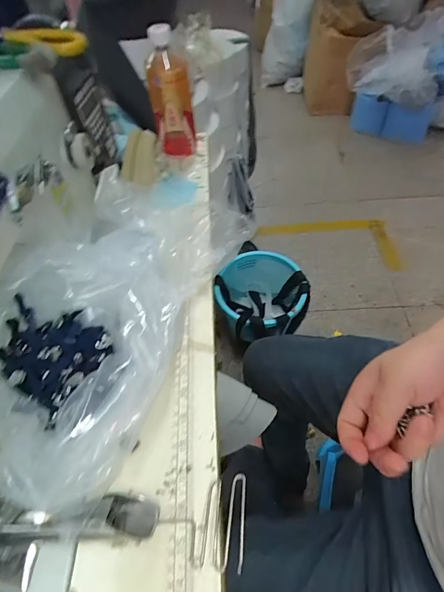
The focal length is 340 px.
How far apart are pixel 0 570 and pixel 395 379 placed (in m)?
0.373

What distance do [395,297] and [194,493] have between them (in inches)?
44.47

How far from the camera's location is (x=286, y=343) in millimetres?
647

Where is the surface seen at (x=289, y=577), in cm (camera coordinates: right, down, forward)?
(8.2, 34.2, 41.3)

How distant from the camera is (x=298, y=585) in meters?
0.404

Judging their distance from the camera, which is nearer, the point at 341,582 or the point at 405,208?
the point at 341,582

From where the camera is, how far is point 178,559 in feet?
0.911

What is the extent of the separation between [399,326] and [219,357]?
628mm

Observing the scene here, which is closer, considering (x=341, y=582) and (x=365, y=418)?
(x=365, y=418)

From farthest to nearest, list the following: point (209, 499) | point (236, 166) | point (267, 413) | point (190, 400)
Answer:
1. point (236, 166)
2. point (267, 413)
3. point (190, 400)
4. point (209, 499)

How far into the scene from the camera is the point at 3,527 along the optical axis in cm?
28.4

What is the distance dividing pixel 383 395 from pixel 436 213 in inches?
57.89

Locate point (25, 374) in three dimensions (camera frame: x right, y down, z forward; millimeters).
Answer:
(-177, 71, 306)

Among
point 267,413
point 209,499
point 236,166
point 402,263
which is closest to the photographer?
point 209,499

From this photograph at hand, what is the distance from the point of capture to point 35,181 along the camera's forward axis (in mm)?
303

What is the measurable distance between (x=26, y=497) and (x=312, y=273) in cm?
117.4

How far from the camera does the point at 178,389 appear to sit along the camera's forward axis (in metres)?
0.360

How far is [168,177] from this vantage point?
1.823 ft

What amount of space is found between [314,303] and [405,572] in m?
0.917

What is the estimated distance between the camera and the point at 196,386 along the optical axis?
36.3cm

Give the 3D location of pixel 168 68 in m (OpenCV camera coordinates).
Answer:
(-0.076, -0.327, 0.488)

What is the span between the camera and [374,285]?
1263mm

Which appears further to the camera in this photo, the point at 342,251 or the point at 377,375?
the point at 342,251
